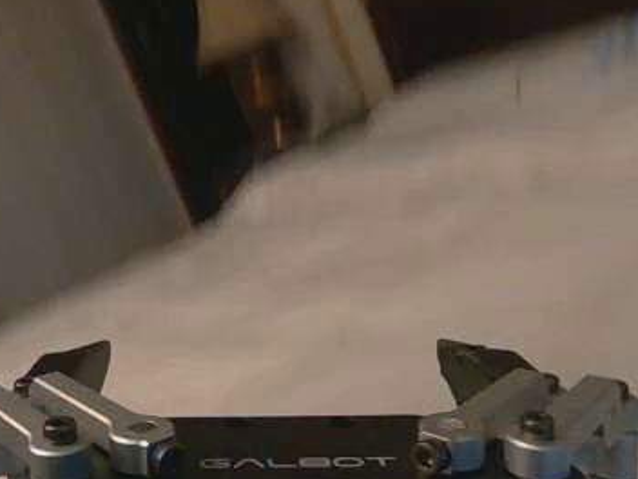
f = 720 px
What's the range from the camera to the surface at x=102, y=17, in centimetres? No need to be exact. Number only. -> 379
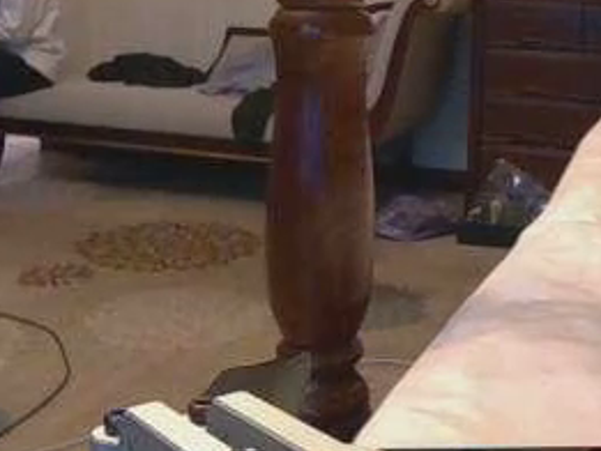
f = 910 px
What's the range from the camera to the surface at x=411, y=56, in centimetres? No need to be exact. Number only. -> 314
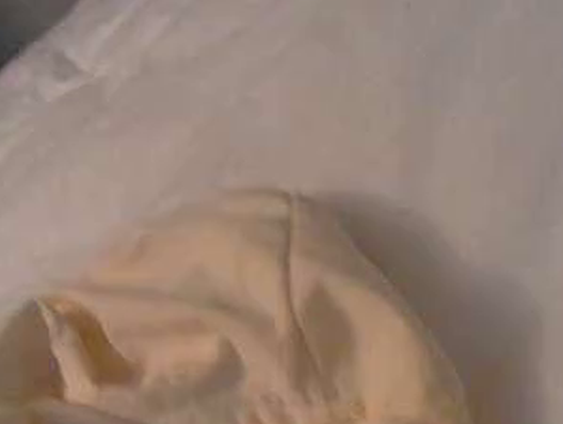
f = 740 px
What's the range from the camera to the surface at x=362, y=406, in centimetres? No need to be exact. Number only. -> 25
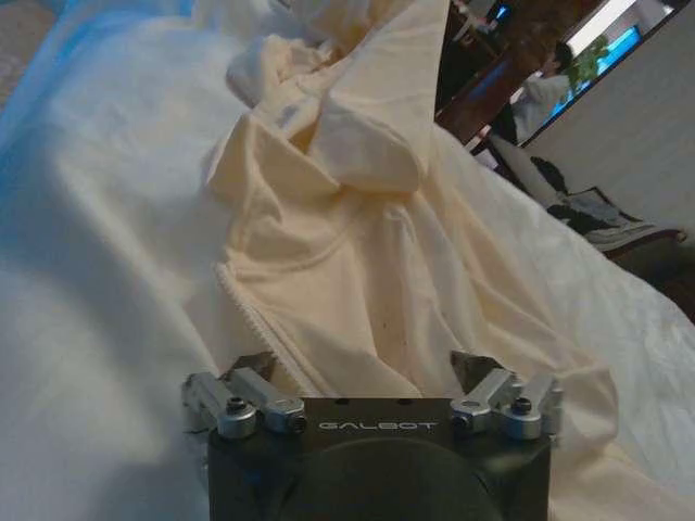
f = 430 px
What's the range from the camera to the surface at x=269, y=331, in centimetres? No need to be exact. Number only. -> 21
